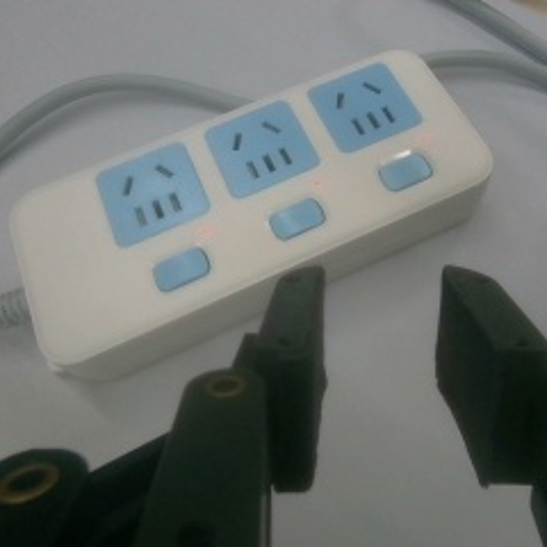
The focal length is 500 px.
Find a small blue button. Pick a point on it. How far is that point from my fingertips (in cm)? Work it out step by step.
Where the fingertips would meet: pixel (377, 302), depth ≈ 11.2 cm
Small blue button: pixel (183, 267), depth ≈ 16.6 cm
Ahead = object depth - fingertip depth = 16.6 - 11.2 = 5.4 cm
Right of the fingertips ≈ -6.1 cm
Down from the fingertips ≈ -0.8 cm
Total distance = sqrt(ahead^2 + right^2 + down^2) = sqrt(5.4^2 + (-6.1)^2 + (-0.8)^2) = 8.2 cm
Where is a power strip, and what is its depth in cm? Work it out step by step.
Location: (320, 176)
Opposite edges: (29, 302), (467, 121)
Apparent span = sqrt((467 - 29)^2 + (302 - 121)^2) = 474 px
Actual span ≈ 16.6 cm
Distance = focal length * actual span / apparent span = 500 * 16.6 / 474 = 17.5 cm
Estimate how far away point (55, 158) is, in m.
0.221
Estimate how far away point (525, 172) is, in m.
0.212
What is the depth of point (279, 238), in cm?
16.9
